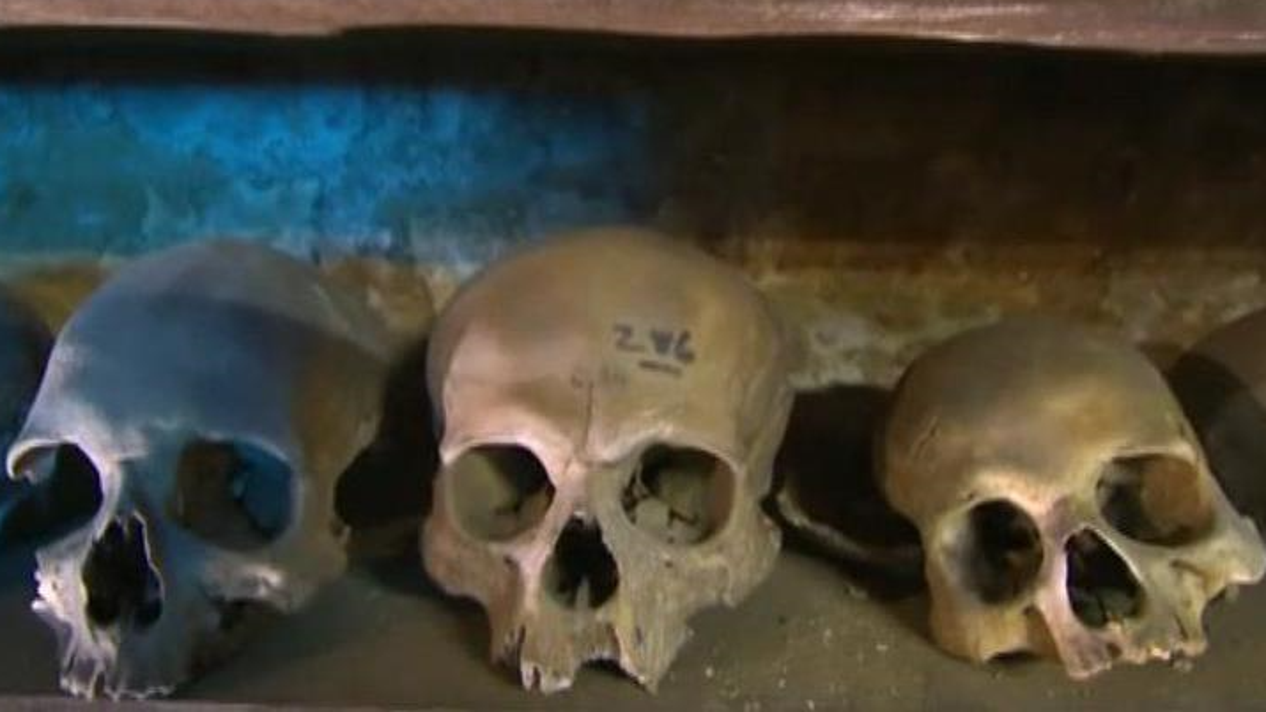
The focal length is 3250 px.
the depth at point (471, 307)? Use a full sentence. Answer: Seen from the camera, point (471, 307) lies at a depth of 125.9 centimeters.
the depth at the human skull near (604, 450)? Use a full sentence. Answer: Seen from the camera, the human skull near (604, 450) lies at a depth of 120.9 centimeters.
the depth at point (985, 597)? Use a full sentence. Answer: Seen from the camera, point (985, 597) lies at a depth of 125.3 centimeters.
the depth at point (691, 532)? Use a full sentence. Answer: Seen from the camera, point (691, 532) lies at a depth of 127.7 centimeters.
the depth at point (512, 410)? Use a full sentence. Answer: Seen from the camera, point (512, 410) lies at a depth of 121.4 centimeters.
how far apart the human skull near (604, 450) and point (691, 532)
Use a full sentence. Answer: Measured in 3D, the distance from the human skull near (604, 450) to point (691, 532) is 8.3 centimeters.
